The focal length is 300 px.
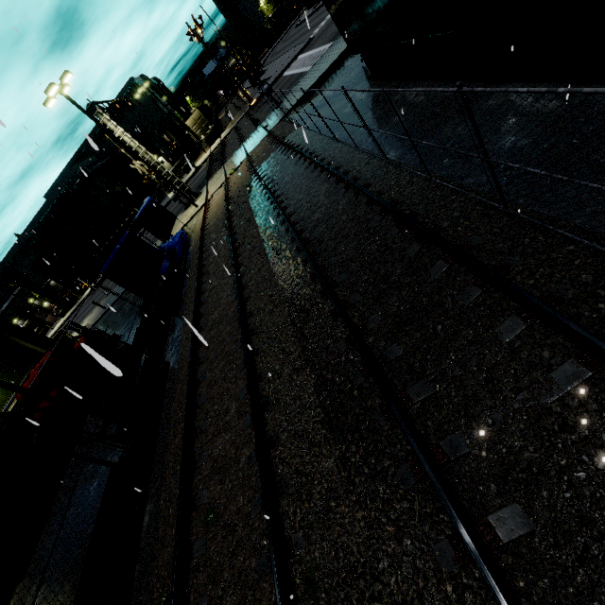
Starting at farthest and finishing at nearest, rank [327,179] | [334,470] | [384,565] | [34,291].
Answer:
[34,291] > [327,179] > [334,470] > [384,565]

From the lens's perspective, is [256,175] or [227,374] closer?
[227,374]

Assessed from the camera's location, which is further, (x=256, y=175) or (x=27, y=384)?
(x=256, y=175)

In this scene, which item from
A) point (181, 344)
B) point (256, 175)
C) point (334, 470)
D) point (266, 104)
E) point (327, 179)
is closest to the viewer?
point (334, 470)

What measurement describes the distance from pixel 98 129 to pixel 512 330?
81655mm

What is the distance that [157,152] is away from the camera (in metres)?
53.1

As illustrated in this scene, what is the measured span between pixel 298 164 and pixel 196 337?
809 centimetres

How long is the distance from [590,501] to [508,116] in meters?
7.16

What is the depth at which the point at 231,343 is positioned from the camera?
809cm

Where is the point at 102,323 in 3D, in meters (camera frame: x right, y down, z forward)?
(-15.72, 1.67, 23.78)

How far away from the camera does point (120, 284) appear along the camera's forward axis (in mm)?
11633

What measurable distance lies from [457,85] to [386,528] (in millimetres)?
5236

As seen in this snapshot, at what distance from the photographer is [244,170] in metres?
19.4

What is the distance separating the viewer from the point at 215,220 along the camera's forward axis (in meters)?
16.9

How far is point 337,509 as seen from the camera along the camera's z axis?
13.0 ft

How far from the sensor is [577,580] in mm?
2381

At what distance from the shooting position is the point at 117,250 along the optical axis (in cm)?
1251

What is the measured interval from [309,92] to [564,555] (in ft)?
77.7

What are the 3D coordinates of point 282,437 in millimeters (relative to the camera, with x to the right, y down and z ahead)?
(-345, 2289, 5141)

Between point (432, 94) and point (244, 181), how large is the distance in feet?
37.2

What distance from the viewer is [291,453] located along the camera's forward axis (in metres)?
4.85

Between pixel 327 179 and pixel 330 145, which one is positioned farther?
pixel 330 145

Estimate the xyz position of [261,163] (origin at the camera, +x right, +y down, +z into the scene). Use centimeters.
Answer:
(-232, -786, 1706)
